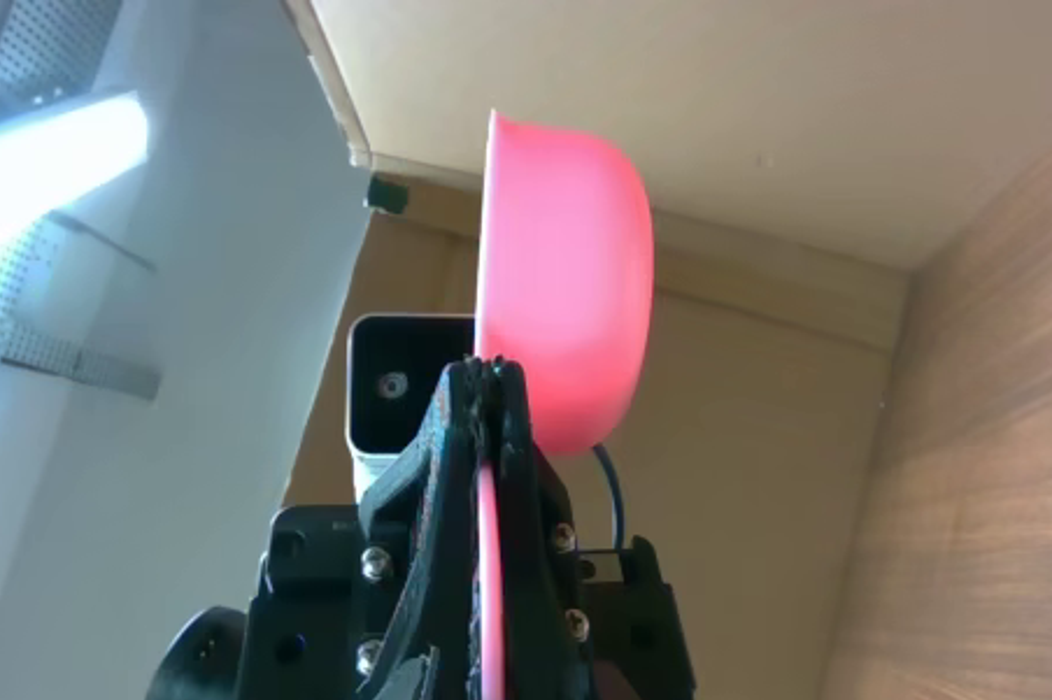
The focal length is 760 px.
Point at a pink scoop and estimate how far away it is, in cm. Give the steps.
Location: (569, 229)
Edge pixels: (552, 452), (575, 134)
Size in the image = √((575 − 552)² + (452 − 134)²) = 319 px
Physical size ≈ 6.2 cm
Depth = focal length × physical size ÷ size in the image = 760 × 6.2 ÷ 319 = 14.8 cm
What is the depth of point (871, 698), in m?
0.765
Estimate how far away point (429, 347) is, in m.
0.210
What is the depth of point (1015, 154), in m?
0.717
